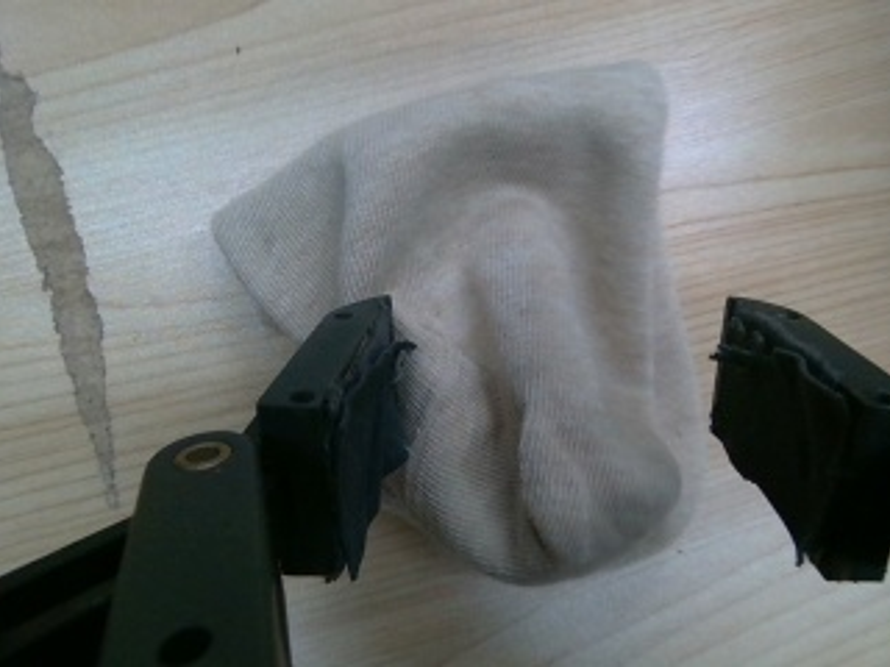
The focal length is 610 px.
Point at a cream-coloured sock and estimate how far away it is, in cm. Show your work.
Location: (507, 362)
Edges: (428, 99), (500, 577)
Size in pixels = sqrt((500 - 428)^2 + (577 - 99)^2) = 483 px
True size: about 7.8 cm
Distance from the camera = focal length * true size / size in pixels = 610 * 7.8 / 483 = 9.9 cm
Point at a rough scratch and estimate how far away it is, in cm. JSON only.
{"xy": [45, 237], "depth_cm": 11.7}
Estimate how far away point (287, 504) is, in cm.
7.2
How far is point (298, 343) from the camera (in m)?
0.121
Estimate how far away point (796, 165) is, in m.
0.149
